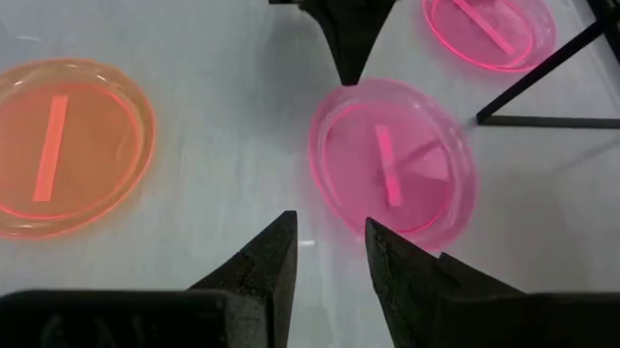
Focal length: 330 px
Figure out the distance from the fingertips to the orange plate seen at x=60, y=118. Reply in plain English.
27.6 cm.
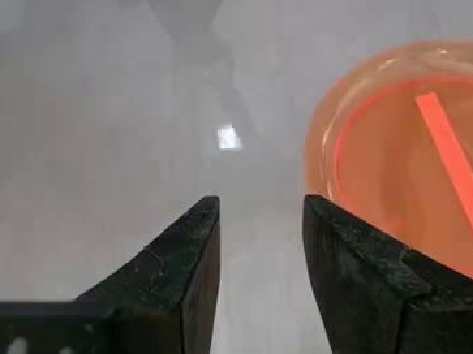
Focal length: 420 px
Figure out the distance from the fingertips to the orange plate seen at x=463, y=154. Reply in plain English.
18.0 cm.
